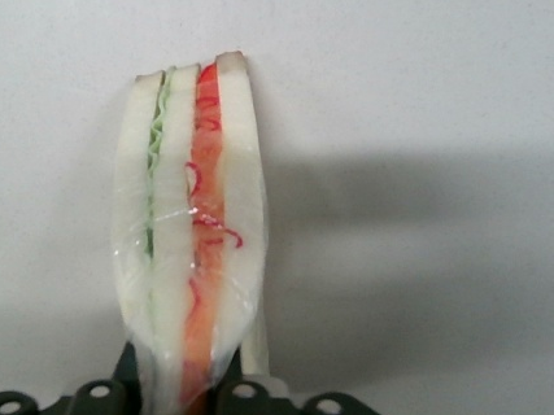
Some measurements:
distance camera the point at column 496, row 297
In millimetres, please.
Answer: 236 millimetres
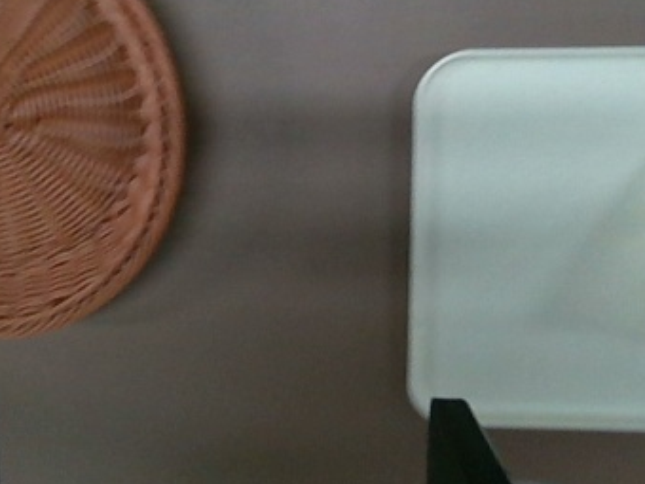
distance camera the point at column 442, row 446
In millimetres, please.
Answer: 139 millimetres
